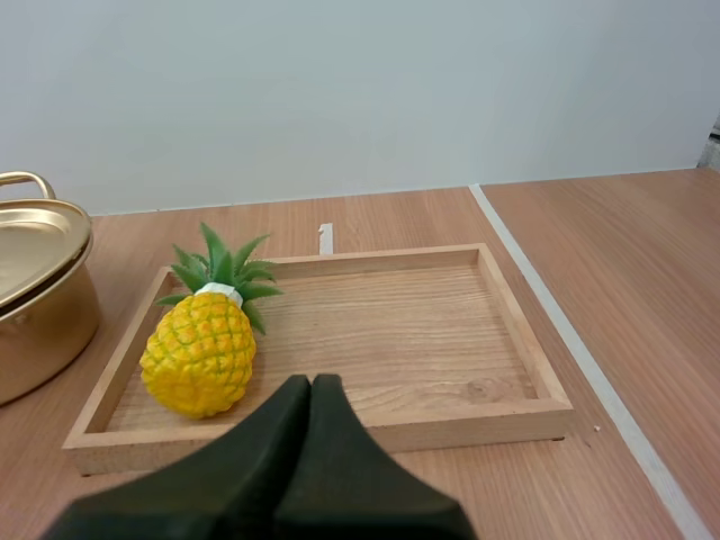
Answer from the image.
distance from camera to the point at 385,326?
30.1 centimetres
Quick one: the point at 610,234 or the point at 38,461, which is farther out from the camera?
The point at 610,234
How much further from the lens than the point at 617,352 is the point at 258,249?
12.8 centimetres
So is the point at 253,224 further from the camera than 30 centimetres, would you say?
Yes
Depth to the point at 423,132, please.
44.7 centimetres
